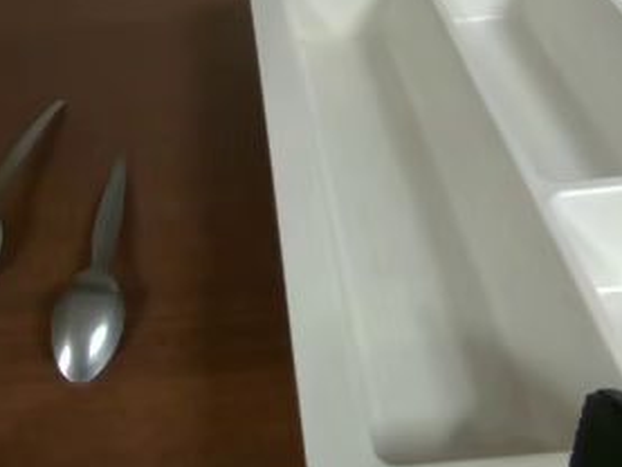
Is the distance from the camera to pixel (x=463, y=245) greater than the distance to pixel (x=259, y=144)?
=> no
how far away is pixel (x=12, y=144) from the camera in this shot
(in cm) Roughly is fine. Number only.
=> 37
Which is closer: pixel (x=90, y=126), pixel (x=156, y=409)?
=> pixel (x=156, y=409)
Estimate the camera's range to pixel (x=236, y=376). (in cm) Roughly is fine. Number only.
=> 27
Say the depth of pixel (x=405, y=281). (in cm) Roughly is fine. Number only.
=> 30
